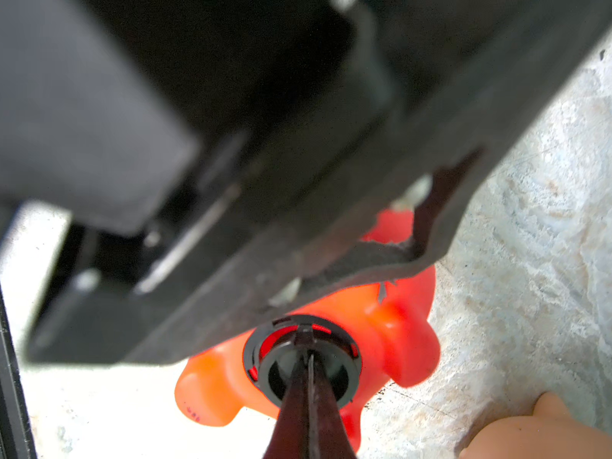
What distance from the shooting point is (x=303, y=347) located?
8.6 centimetres

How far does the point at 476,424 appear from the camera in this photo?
0.223 meters

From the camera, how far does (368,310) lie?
3.45 inches

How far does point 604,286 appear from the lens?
21.0cm

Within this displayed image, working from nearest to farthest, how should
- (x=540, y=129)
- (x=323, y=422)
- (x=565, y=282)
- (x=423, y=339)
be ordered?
(x=323, y=422) < (x=423, y=339) < (x=540, y=129) < (x=565, y=282)

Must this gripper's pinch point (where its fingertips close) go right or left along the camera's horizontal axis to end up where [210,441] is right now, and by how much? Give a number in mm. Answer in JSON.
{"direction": "left", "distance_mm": 77}

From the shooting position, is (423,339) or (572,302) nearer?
(423,339)

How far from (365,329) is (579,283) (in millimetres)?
230

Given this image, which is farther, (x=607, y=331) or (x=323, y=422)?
(x=607, y=331)

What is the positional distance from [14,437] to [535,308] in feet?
1.370

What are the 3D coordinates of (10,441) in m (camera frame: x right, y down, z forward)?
(-0.227, 0.152, 0.197)

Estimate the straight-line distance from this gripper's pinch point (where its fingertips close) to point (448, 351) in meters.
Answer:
0.167

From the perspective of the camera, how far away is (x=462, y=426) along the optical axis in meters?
0.223

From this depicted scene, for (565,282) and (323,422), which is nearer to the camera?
(323,422)

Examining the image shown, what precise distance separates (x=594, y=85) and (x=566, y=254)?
0.116 metres

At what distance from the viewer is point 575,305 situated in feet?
0.692

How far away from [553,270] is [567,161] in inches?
3.07

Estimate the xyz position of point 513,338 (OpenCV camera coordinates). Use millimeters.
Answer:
(168, 82, 212)

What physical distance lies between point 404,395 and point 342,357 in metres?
0.167

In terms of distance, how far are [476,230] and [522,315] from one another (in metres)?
0.080

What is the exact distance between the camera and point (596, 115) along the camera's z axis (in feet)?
0.615

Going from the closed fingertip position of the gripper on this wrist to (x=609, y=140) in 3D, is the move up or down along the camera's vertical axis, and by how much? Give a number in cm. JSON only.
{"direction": "up", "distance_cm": 11.1}

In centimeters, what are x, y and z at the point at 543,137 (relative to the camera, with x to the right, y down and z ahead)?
(17.1, -6.2, 18.7)

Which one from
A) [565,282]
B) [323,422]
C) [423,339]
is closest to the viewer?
[323,422]

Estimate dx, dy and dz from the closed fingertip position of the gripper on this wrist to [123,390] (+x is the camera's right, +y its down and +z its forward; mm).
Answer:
(-139, 65, 101)

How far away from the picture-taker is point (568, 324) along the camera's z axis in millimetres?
213

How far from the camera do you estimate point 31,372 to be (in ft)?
0.626
